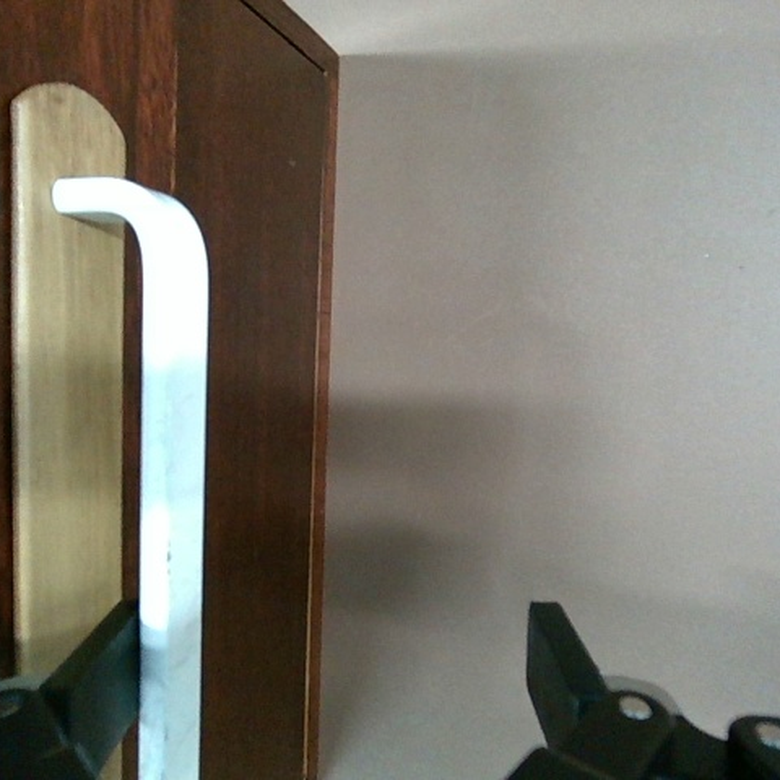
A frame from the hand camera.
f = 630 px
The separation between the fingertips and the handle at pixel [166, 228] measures 11 cm.
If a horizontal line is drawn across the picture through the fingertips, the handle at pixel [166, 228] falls above it.
